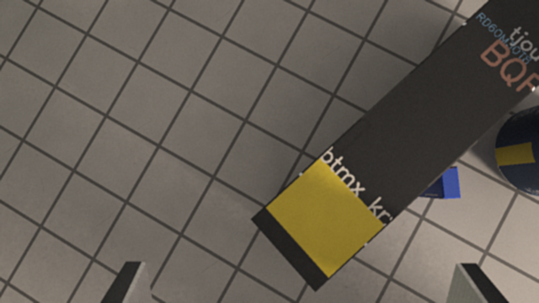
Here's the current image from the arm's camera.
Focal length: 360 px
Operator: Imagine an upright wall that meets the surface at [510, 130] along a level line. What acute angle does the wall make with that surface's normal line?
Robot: 90°
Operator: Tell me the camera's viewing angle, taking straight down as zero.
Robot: 7°
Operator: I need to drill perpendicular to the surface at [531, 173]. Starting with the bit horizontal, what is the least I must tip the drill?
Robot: 0°
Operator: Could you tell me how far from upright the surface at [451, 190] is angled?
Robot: 90°
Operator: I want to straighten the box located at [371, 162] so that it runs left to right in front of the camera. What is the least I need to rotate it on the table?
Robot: 42°
